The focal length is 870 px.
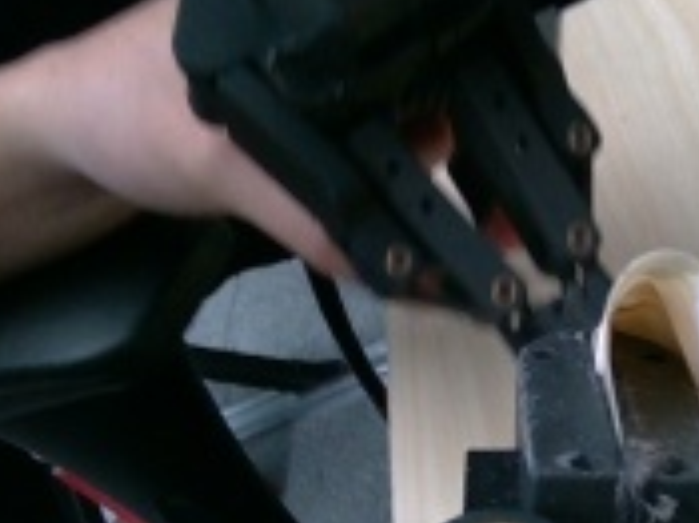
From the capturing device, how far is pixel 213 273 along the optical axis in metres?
0.334

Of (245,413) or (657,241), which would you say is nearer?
(657,241)

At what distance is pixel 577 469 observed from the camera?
78 mm

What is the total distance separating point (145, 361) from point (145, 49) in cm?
11.2

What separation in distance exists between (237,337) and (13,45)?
0.587 meters

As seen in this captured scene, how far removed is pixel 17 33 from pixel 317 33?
3.630ft

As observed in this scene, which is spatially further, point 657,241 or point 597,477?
point 657,241

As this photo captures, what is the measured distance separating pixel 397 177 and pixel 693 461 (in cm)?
11.7

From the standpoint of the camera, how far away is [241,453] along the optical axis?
0.452 meters

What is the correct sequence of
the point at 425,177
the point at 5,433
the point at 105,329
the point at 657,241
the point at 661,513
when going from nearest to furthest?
1. the point at 661,513
2. the point at 425,177
3. the point at 657,241
4. the point at 105,329
5. the point at 5,433

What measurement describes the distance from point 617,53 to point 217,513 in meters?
0.290

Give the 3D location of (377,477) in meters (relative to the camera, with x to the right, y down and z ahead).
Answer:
(0.040, 0.298, 1.192)

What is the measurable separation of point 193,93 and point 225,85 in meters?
0.012

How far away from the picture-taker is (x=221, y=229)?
0.339 metres

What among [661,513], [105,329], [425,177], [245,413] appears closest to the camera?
[661,513]

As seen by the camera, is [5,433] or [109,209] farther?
[5,433]

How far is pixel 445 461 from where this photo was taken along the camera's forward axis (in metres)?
0.263

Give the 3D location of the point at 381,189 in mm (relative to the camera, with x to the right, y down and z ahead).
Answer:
(7, -15, 187)

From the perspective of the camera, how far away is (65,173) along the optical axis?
0.966 feet

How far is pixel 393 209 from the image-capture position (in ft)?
0.613

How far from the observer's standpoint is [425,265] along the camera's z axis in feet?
0.616

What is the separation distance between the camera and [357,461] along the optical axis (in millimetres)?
1235

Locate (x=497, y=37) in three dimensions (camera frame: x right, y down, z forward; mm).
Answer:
(34, -51, 201)
